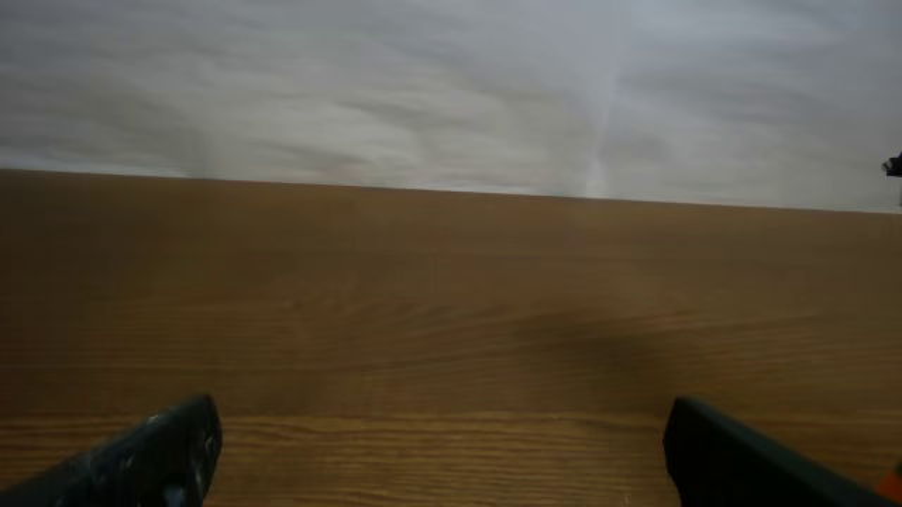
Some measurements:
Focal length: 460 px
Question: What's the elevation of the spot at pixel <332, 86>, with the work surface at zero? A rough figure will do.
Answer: approximately 5 in

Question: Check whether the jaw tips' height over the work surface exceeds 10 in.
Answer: no

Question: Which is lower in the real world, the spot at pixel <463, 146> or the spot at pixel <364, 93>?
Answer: the spot at pixel <463, 146>

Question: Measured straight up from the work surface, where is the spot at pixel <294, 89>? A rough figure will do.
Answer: approximately 5 in

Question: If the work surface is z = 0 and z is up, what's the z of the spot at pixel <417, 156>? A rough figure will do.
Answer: approximately 2 in

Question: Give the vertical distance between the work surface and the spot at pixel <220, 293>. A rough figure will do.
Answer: approximately 0 in

